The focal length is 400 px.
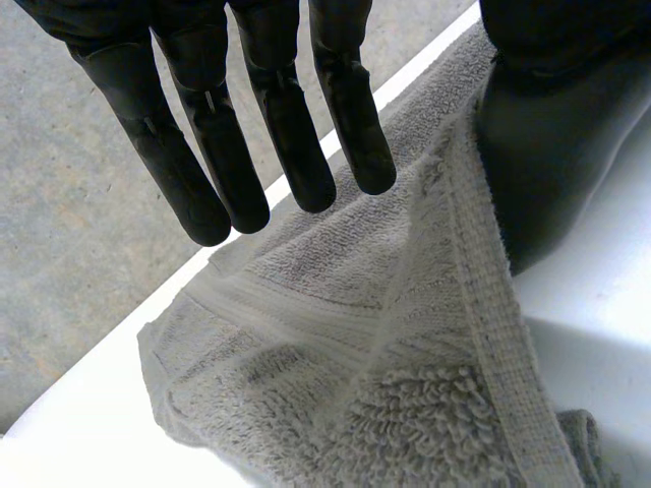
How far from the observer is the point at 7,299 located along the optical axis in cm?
51.7

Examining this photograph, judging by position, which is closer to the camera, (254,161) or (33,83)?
(33,83)

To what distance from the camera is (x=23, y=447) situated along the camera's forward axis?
427mm

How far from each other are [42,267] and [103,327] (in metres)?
0.114

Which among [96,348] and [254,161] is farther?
[254,161]

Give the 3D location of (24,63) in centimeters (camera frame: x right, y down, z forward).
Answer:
(-38.6, -23.6, 50.7)

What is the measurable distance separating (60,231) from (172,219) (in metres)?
0.145

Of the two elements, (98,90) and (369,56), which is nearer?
(98,90)

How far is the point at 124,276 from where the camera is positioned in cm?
57.6

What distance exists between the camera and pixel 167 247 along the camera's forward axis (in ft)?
1.966

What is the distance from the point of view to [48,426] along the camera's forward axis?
43.7 cm

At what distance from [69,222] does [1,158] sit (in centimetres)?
10.8

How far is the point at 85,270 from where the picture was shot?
1.817ft

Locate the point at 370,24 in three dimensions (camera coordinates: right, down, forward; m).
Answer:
(0.081, -0.408, 0.727)

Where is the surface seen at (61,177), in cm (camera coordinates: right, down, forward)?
(-35.7, -9.4, 53.3)

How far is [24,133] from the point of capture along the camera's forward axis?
512mm

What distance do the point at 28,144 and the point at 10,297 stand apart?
0.659 feet

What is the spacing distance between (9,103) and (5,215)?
0.467 feet

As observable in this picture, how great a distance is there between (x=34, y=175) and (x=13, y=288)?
0.151 meters

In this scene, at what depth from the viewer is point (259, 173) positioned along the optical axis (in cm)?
65.6

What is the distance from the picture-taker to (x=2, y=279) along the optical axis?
51.3 centimetres
